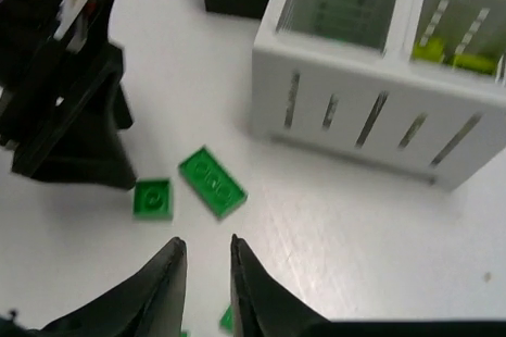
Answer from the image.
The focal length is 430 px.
When carrying the small green block at pixel (x=205, y=175) past obstacles, does the arm need more clearance than with the white container at pixel (x=340, y=86)?
(A) yes
(B) no
(B)
For a product photo, which of the small green block at pixel (x=205, y=175) or the white container at pixel (x=340, y=86) would fit in the smaller light tent?
(A) the small green block
(B) the white container
(A)
